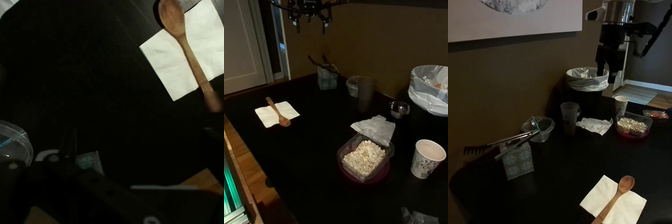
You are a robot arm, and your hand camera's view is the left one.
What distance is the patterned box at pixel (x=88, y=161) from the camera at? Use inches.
approximately 24.7 inches
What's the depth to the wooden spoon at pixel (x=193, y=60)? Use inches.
approximately 21.2 inches
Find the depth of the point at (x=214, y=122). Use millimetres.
approximately 616 millimetres
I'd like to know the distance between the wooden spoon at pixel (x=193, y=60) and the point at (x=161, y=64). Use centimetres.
approximately 7.0 centimetres
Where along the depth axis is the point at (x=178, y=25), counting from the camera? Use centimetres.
approximately 49.3 centimetres
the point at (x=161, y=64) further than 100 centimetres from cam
no
